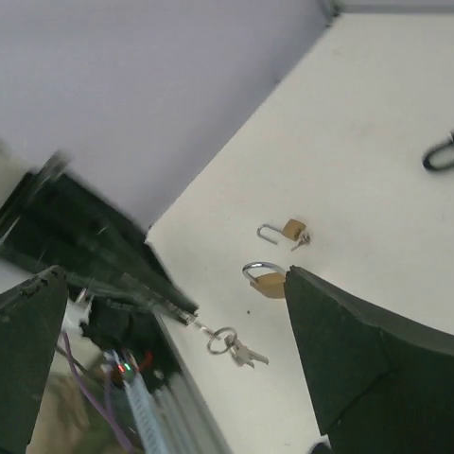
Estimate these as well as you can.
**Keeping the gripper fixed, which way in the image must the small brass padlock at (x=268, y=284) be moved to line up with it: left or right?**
left

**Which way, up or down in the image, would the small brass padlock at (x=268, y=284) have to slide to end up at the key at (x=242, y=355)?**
down

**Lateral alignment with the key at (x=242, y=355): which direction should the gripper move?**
right

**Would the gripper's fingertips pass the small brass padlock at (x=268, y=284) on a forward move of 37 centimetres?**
yes

